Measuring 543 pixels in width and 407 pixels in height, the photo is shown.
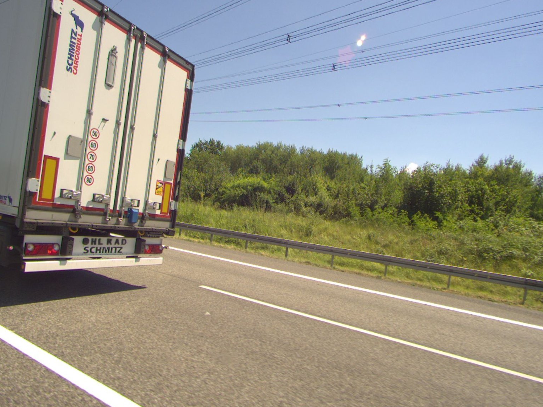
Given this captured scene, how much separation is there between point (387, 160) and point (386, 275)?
12.5 m

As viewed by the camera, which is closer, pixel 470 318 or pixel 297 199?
pixel 470 318

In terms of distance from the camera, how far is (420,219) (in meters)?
19.9

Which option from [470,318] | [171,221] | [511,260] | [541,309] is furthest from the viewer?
[511,260]

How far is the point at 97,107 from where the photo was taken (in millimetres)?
3463

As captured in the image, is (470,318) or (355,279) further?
(355,279)

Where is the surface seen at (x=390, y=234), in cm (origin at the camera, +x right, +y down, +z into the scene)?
(580, 147, 1745)

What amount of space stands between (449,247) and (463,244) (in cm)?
115

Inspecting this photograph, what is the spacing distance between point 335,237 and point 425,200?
749cm

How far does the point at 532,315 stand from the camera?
8.87 meters

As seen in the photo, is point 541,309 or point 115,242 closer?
point 115,242

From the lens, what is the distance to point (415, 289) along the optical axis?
34.1ft

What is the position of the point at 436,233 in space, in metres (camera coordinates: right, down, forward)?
(7.83, 1.37, 16.99)

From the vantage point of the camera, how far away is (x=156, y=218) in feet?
15.5

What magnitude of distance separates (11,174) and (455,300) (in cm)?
1016

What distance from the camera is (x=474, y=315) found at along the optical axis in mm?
8219

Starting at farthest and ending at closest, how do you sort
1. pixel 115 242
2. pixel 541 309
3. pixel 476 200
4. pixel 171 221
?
pixel 476 200
pixel 541 309
pixel 115 242
pixel 171 221

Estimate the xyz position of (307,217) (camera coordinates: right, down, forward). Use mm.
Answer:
(2083, 807, 20372)

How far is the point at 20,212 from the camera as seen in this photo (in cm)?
413

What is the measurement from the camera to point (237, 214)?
20.5 meters

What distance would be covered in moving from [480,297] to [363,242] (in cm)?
635

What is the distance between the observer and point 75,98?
3.74m

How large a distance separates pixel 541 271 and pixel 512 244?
2.19 metres
